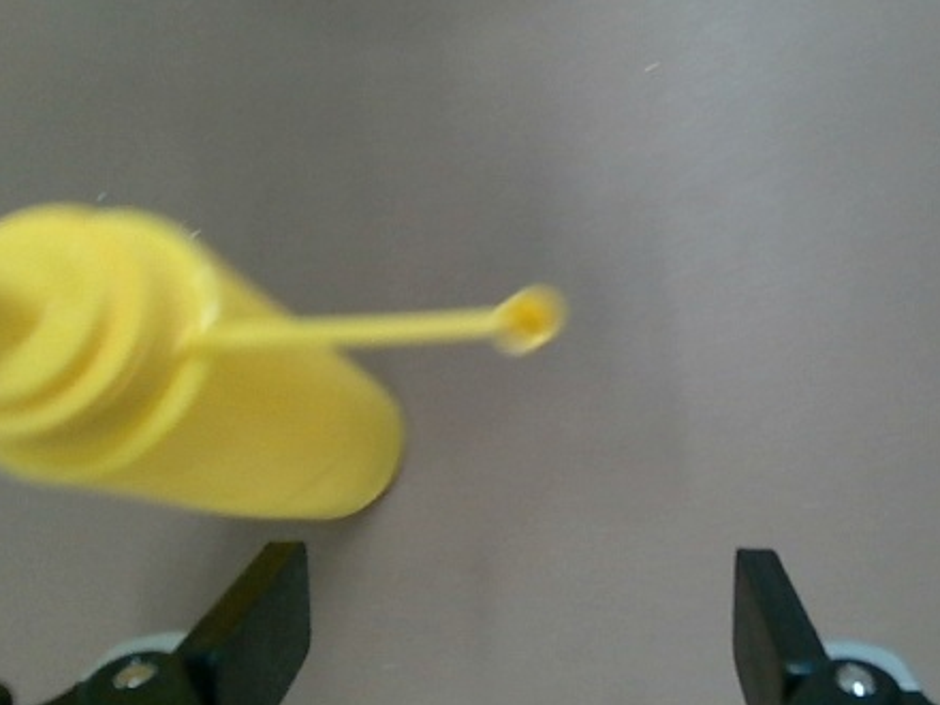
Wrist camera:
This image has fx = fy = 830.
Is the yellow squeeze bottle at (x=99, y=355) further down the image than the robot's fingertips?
no
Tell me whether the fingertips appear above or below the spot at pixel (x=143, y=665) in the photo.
above
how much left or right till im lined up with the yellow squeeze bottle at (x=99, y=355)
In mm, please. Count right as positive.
-64
